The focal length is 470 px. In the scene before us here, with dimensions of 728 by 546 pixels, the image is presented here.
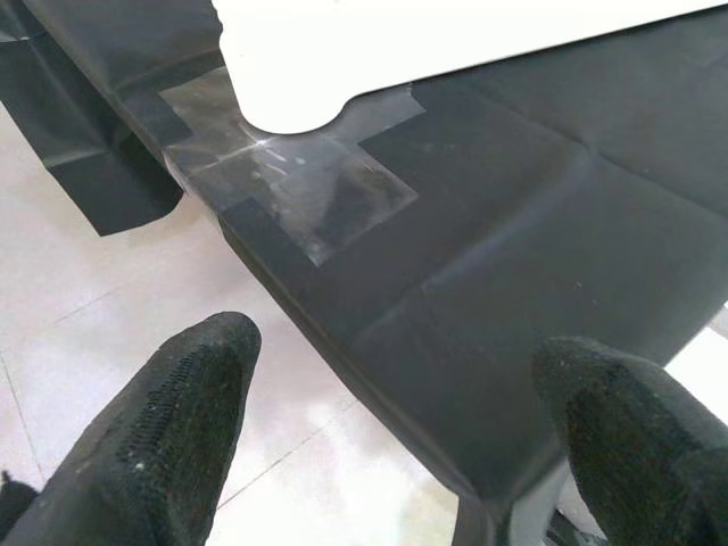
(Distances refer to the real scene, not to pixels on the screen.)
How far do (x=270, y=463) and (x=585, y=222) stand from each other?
29.43 inches

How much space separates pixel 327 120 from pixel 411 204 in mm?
83

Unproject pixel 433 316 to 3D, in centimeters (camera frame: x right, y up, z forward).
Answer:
(2.9, -1.9, 19.5)

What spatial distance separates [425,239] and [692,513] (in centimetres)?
16.4

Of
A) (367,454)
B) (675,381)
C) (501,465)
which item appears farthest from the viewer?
(367,454)

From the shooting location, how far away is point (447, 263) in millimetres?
209

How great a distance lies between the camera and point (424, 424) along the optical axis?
0.564 ft

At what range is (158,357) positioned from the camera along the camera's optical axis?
79mm

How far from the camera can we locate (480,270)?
205mm

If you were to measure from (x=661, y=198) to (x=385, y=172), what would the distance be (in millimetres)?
135

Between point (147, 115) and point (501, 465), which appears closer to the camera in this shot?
point (501, 465)

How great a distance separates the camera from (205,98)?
0.288 m

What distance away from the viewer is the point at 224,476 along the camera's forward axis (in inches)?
3.36

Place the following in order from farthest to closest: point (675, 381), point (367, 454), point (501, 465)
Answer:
point (367, 454) → point (501, 465) → point (675, 381)

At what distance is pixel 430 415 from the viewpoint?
0.173m

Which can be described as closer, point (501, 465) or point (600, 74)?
point (501, 465)

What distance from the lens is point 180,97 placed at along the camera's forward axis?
0.292 m

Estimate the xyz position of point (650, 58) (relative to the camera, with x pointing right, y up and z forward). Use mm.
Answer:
(173, 129, 279)

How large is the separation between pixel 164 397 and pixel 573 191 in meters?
0.214

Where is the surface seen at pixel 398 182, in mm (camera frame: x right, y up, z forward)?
(17, 45, 237)

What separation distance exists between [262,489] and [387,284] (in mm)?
716

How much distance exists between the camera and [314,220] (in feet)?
0.750

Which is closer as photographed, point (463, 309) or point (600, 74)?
point (463, 309)
